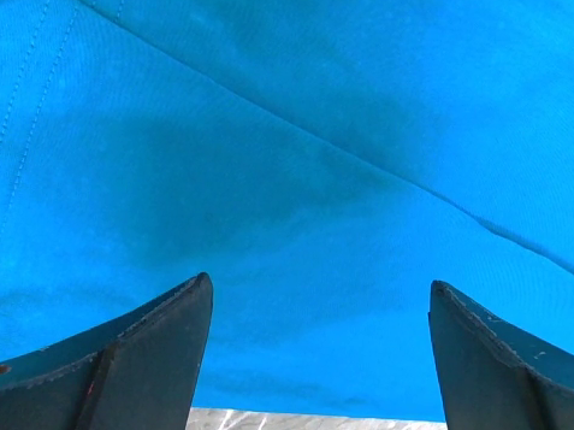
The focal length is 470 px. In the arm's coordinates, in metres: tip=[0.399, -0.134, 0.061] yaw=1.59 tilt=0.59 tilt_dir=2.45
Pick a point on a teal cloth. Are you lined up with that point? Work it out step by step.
Teal cloth: at (332, 127)
Going straight down, the gripper lands at: (277, 230)
Offset right in the picture ≈ 0.024 m
Offset up in the picture ≈ 0.040 m
Picture right, in the arm's axes = (cos(yaw), sin(yaw)) = (cos(1.59), sin(1.59)) = (-0.019, 1.000)
Picture up, in the arm's axes = (-sin(yaw), cos(yaw)) = (-1.000, -0.019)
Move = offset right · picture right + offset up · picture up = 0.024 · (-0.019, 1.000) + 0.040 · (-1.000, -0.019) = (-0.040, 0.023) m
Target = tip + move = (0.399, -0.134) + (-0.040, 0.023) = (0.359, -0.111) m
Length of the move = √((-0.040)² + 0.023²) = 0.046 m
Lined up (within 0.02 m)? 0.046 ≥ 0.02, so no
